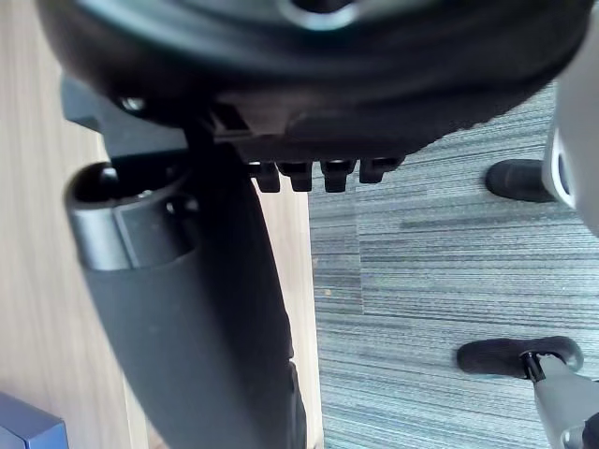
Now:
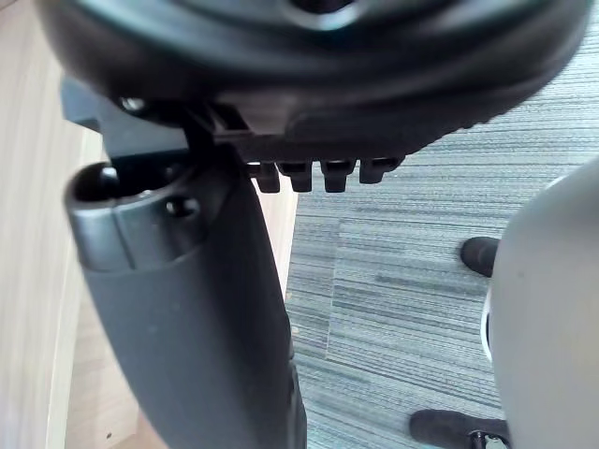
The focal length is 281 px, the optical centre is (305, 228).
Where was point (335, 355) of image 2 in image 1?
[372, 309]
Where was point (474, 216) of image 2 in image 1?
[495, 140]
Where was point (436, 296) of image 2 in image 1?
[466, 231]
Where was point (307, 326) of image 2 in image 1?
[339, 287]
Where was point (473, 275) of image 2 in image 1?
[501, 201]
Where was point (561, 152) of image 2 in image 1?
hidden
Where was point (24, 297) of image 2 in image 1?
[66, 295]
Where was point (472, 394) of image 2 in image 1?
[516, 318]
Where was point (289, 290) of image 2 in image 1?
[315, 255]
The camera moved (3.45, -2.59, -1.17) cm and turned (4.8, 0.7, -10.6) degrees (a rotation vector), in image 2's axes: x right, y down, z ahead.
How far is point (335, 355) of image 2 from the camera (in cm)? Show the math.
Match in image 1: (372, 309)
Lens distortion: small
With the camera's turn undone = (372, 309) rotated by (-4.8, -0.7, 10.6) degrees = (352, 346)
Parallax in x = 352 − 335 = 17 px
Pixels from centre = 352 − 305 = 47 px
Depth = (focal length × move right − pixels from centre × move ahead) / parallax = (281 × 3.45 − 47 × (-1.17)) / 17 = (969.45 − (-54.99)) / 17 = 1024.44 / 17 = 60.3 cm
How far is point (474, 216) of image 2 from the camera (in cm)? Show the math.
Match in image 1: (495, 140)
Lens distortion: small
With the camera's turn undone = (495, 140) rotated by (-4.8, -0.7, 10.6) degrees = (497, 201)
Parallax in x = 497 − 474 = 23 px
Pixels from centre = 497 − 305 = 192 px
Depth = (focal length × move right − pixels from centre × move ahead) / parallax = (281 × 3.45 − 192 × (-1.17)) / 23 = (969.45 − (-224.64)) / 23 = 1194.09 / 23 = 51.9 cm
